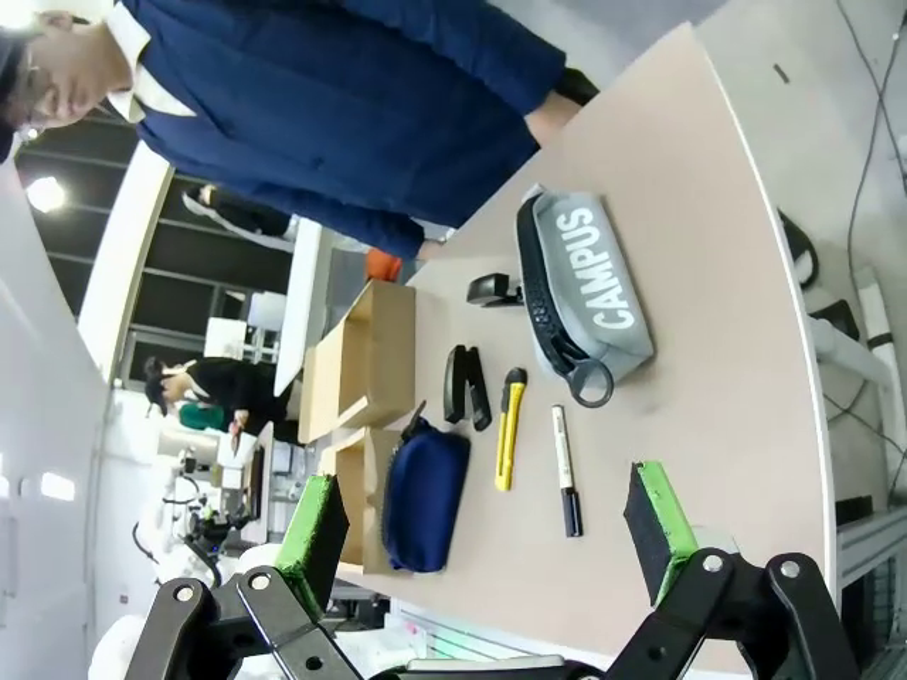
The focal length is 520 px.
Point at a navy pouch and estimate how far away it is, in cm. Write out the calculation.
Location: (427, 475)
Edge pixels: (387, 483), (459, 499)
Apparent size = sqrt((459 - 387)^2 + (499 - 483)^2) = 74 px
Real size: about 10.0 cm
Distance from the camera = focal length * real size / apparent size = 520 * 10.0 / 74 = 70.3 cm
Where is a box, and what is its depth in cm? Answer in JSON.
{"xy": [379, 346], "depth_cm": 88.9}
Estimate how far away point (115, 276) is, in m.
5.459
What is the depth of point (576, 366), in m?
0.418
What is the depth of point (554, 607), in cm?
48.4
